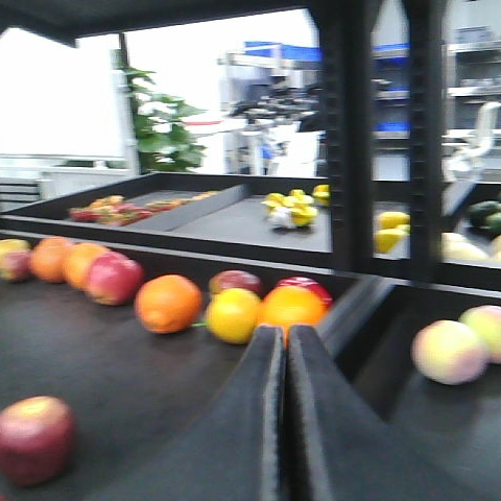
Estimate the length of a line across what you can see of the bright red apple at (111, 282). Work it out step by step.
Physical span ≈ 9.4 cm
Edges: (101, 303), (125, 256)
Span in pixels = √((125 - 101)² + (303 - 256)²) = 53 px
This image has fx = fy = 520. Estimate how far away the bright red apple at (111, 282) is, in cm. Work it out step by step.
Distance = focal length × physical span / span in pixels = 520 × 9.4 / 53 = 92.2 cm
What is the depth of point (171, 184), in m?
2.011
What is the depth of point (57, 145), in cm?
213.4
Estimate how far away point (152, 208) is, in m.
1.624
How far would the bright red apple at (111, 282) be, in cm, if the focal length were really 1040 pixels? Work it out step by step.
Distance = focal length × physical span / span in pixels = 1040 × 9.4 / 53 = 184.5 cm
